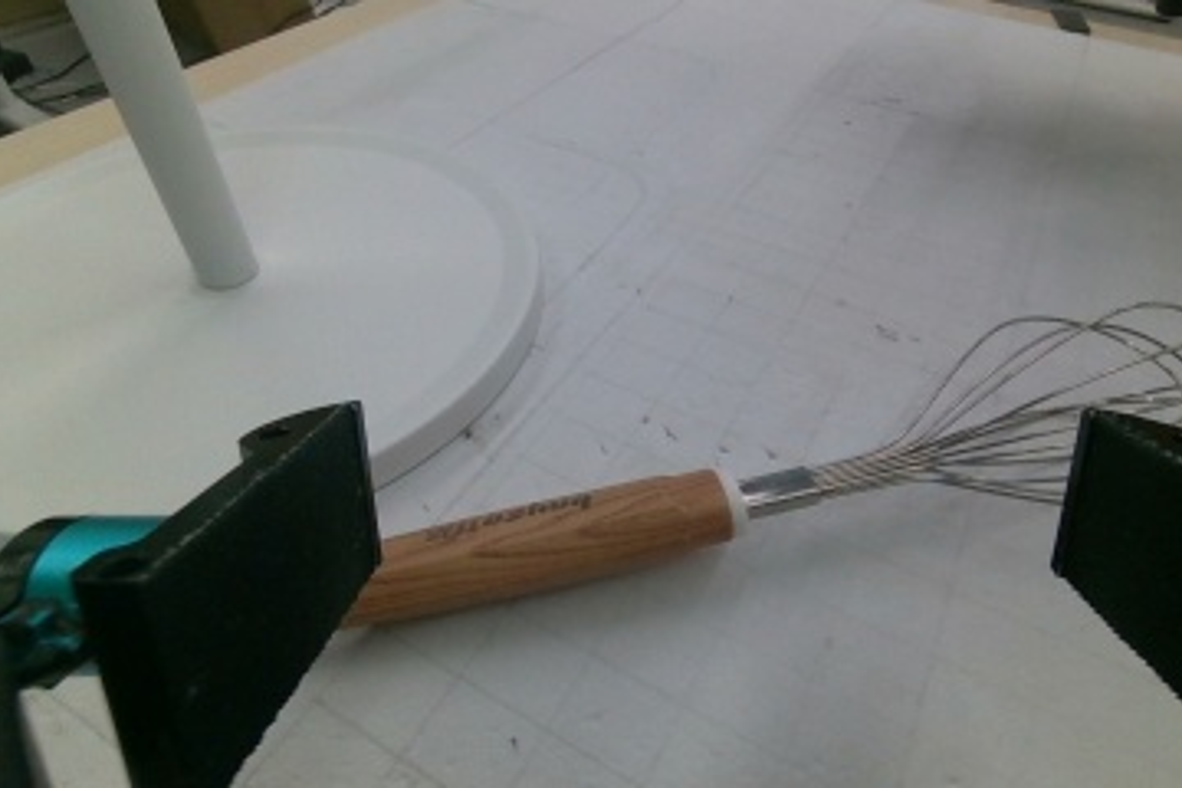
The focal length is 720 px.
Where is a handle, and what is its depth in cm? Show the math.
Position in the image: (520, 549)
Edge pixels: (530, 503), (550, 590)
Span in pixels = sqrt((550 - 530)**2 + (590 - 503)**2) = 89 px
Actual span ~ 2.1 cm
Distance = focal length * actual span / span in pixels = 720 * 2.1 / 89 = 17.0 cm
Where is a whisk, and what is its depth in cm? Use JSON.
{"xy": [983, 441], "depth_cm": 22.0}
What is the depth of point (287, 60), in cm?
39.4
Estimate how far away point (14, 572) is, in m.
0.07
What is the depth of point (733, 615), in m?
0.17
